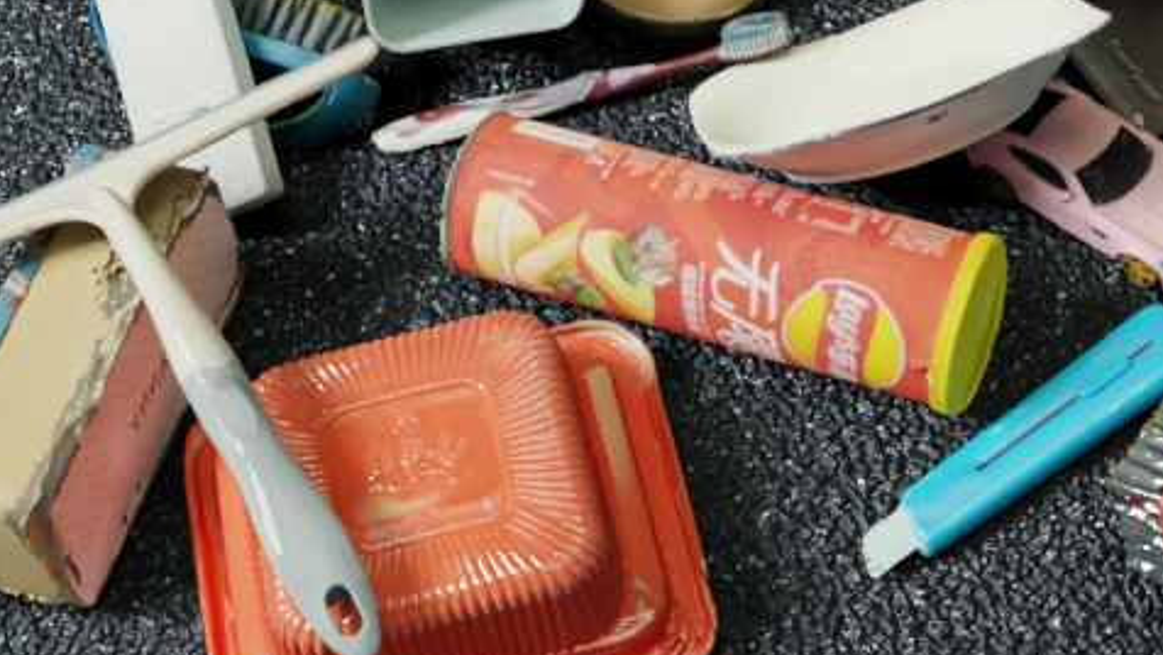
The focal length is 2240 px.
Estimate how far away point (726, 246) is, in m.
0.843
